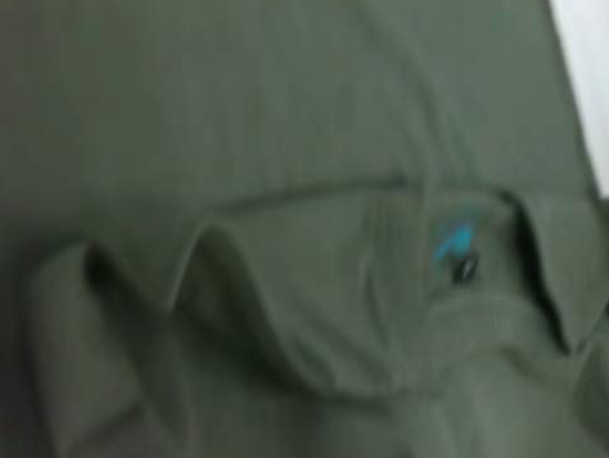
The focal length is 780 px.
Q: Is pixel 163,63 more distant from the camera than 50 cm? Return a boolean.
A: False
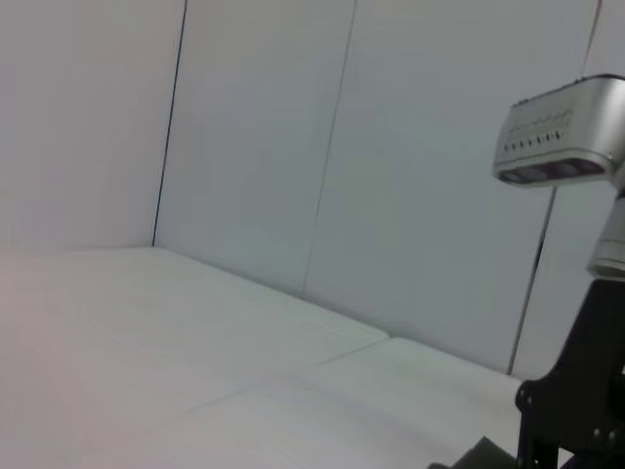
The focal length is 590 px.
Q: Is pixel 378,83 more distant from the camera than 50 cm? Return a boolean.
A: True
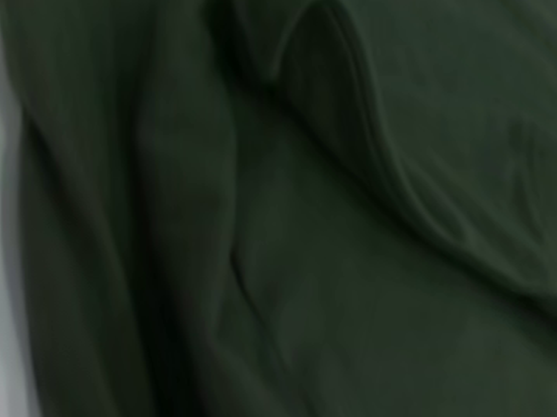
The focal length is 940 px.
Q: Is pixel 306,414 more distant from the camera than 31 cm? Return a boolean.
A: False
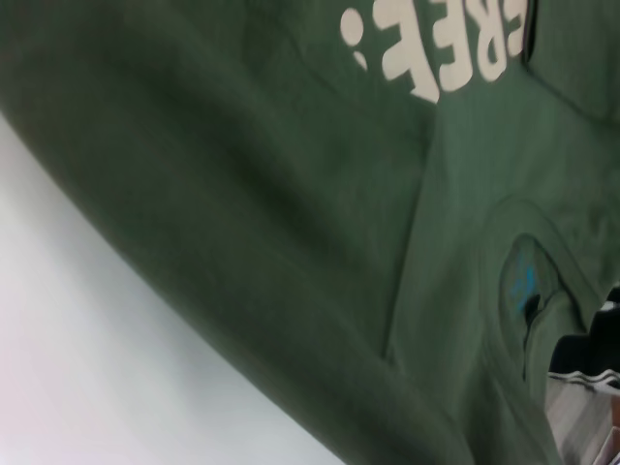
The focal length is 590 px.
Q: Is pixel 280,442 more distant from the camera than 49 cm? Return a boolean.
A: False
